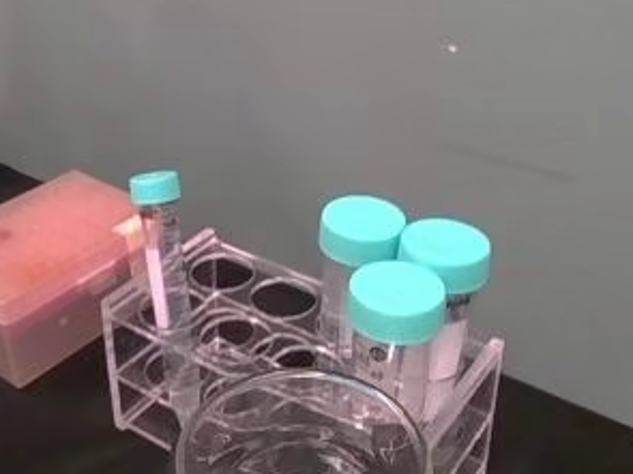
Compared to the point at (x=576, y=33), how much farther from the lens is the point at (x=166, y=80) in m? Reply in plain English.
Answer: My estimate is 0.258 m.
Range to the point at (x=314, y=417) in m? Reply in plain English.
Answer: 0.157 m, roughly.
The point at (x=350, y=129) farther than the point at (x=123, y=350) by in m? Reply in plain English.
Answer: Depth difference is 0.356 m.
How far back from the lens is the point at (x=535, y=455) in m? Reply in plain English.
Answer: 0.405 m from the camera.
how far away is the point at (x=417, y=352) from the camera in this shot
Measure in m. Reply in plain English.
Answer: The point at (x=417, y=352) sits about 0.303 m away.
